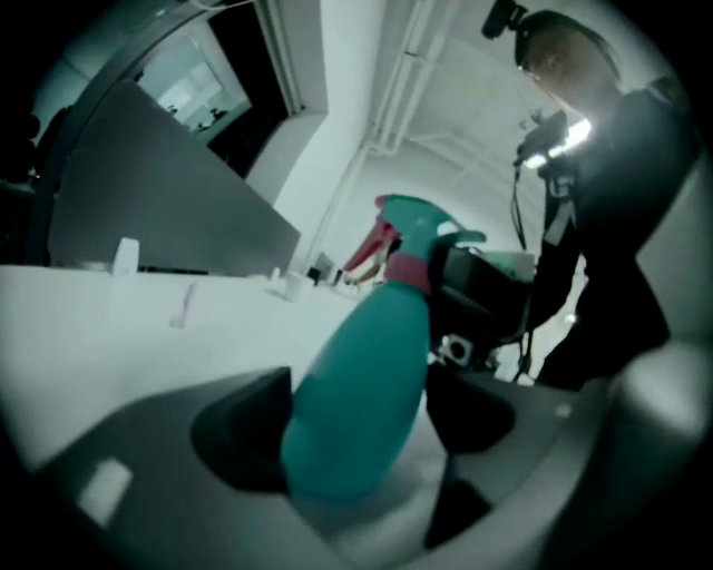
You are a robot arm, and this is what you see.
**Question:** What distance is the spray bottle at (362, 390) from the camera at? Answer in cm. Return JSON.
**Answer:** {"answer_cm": 6}

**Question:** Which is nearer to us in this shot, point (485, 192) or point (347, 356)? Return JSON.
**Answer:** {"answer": "point (347, 356)"}

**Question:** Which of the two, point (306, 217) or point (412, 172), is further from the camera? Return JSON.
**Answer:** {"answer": "point (412, 172)"}

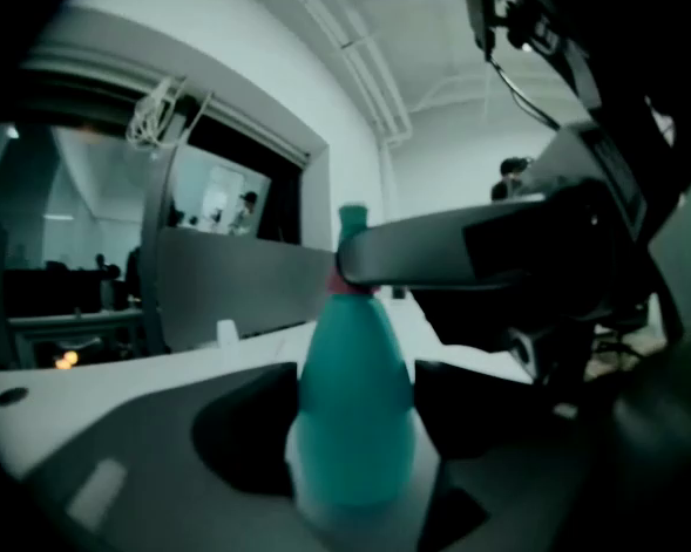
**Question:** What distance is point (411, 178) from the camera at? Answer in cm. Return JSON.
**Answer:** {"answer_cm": 207}

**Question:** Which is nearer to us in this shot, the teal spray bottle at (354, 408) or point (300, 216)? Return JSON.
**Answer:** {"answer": "teal spray bottle at (354, 408)"}

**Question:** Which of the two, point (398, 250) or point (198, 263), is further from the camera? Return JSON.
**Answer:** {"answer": "point (198, 263)"}

